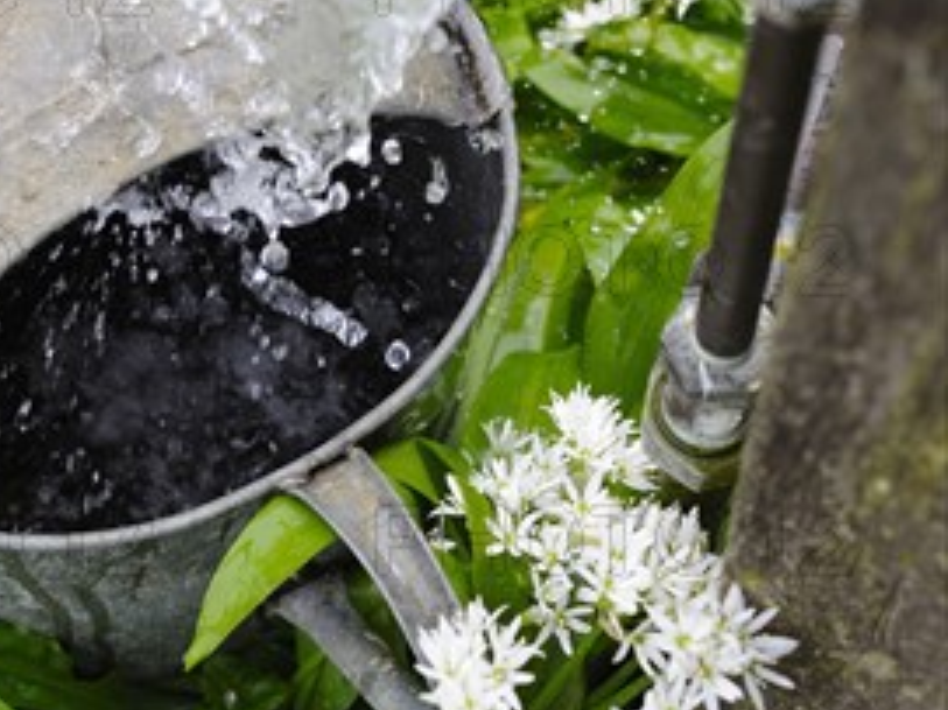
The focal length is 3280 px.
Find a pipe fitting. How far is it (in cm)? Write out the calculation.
Location: (701, 400)
Edges: (690, 491), (697, 292)
Apparent size = √((697 - 690)² + (491 - 292)²) = 199 px
Actual size ≈ 5.5 cm
Depth = focal length · actual size / apparent size = 3280 · 5.5 / 199 = 90.7 cm
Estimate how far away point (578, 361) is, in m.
1.08
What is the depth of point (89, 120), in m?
1.00
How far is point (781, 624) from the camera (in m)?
0.86
